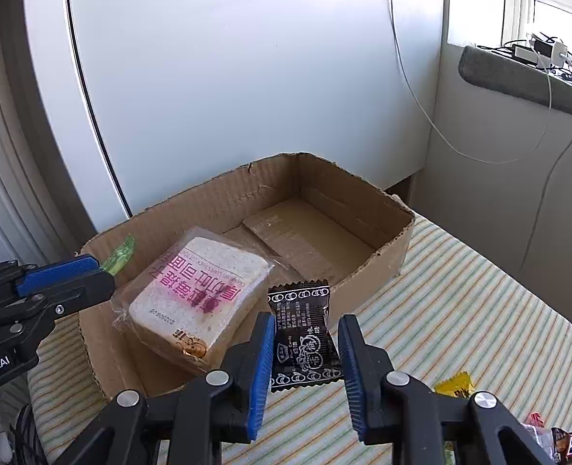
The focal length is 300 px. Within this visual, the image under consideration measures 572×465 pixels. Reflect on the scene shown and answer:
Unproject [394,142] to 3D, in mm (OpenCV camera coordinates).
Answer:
(207, -176, 525)

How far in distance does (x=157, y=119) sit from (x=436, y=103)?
556 mm

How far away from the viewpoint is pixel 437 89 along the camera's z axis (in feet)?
1.699

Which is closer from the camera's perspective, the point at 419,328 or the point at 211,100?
the point at 419,328

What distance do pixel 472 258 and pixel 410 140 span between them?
14.64 inches

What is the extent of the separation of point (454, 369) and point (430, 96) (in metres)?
0.550

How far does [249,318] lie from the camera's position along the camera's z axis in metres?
0.222

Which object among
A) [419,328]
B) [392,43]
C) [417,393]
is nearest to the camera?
[417,393]

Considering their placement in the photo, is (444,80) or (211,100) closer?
(211,100)

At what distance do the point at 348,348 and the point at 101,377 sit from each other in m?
0.147

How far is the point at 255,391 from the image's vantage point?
7.1 centimetres

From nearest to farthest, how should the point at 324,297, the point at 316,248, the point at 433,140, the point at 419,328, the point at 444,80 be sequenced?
1. the point at 324,297
2. the point at 419,328
3. the point at 316,248
4. the point at 444,80
5. the point at 433,140

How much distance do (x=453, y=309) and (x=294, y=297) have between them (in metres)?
0.172

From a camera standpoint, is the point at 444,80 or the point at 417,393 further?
the point at 444,80

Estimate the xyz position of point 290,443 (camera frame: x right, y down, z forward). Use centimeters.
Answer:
(0.1, 13.3, 15.2)

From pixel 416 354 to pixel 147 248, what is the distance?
0.254 m

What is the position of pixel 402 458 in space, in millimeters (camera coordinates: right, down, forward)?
(24, 47, 45)

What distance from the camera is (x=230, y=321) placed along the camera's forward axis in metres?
0.193

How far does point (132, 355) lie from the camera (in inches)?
7.88

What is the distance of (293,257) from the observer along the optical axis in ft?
0.899

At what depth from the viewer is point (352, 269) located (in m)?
0.259

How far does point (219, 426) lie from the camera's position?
61 mm

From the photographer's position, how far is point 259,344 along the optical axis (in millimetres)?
91
